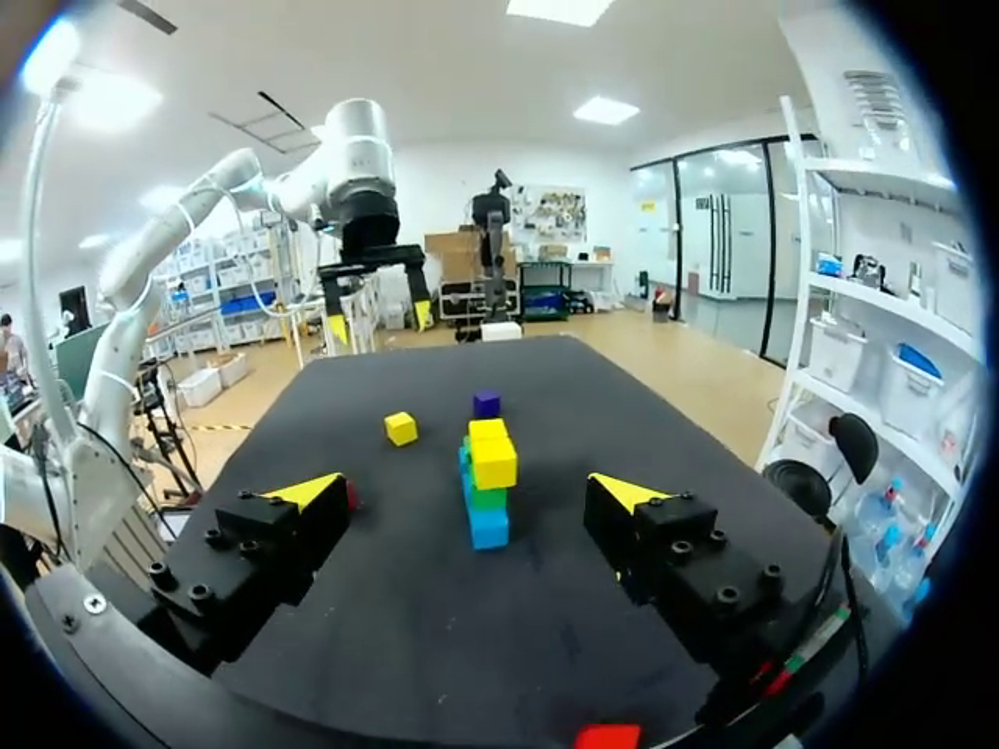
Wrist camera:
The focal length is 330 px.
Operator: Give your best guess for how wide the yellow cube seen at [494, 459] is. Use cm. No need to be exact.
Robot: 3 cm
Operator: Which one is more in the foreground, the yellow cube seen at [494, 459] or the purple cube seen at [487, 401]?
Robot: The yellow cube
